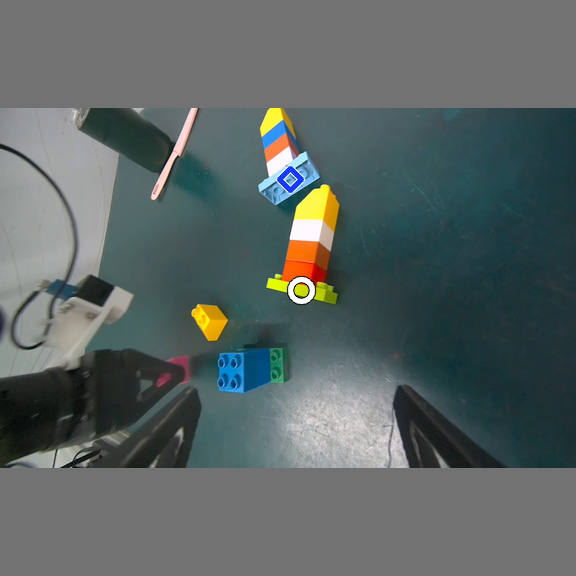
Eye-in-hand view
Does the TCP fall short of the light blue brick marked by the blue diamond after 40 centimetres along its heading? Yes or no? no
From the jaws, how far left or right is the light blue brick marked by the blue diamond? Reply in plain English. For the light blue brick marked by the blue diamond: 0.3 centimetres left.
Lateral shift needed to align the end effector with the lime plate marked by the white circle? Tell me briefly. From here, 0.8 centimetres right.
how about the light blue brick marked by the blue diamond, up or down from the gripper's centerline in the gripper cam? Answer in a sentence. It has to go up to point at the light blue brick marked by the blue diamond.
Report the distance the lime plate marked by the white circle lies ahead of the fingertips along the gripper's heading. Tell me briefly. Approximately 10.0 centimetres.
